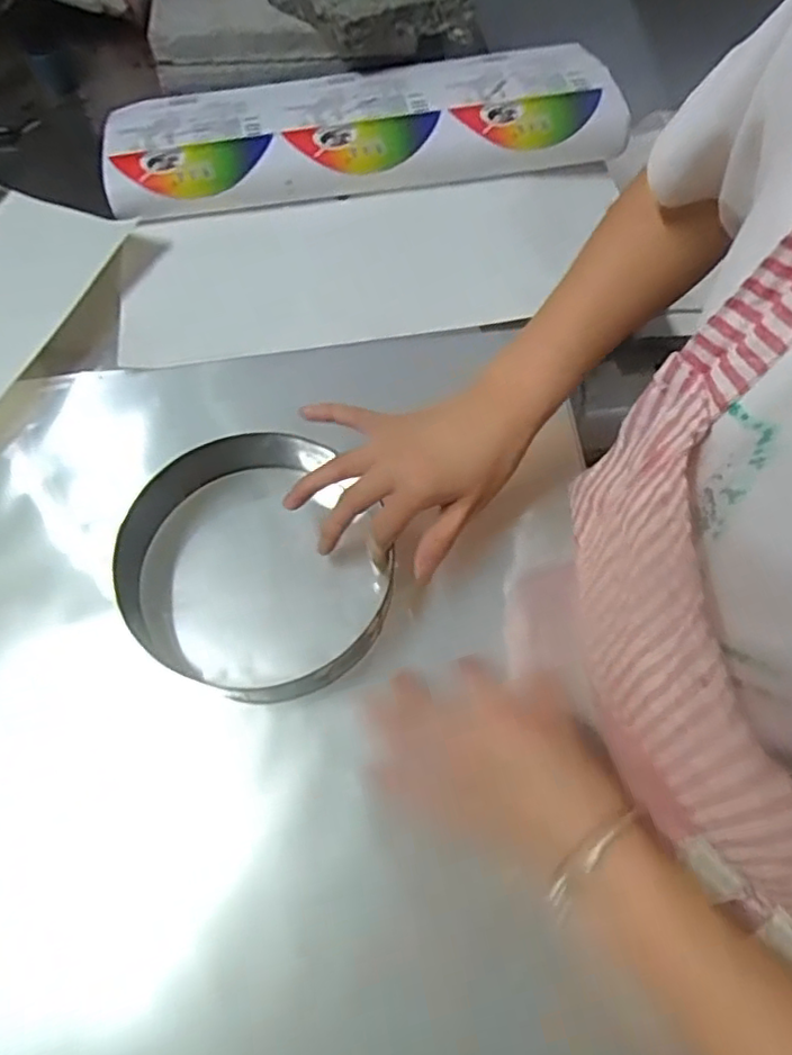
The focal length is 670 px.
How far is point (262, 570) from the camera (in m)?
0.439
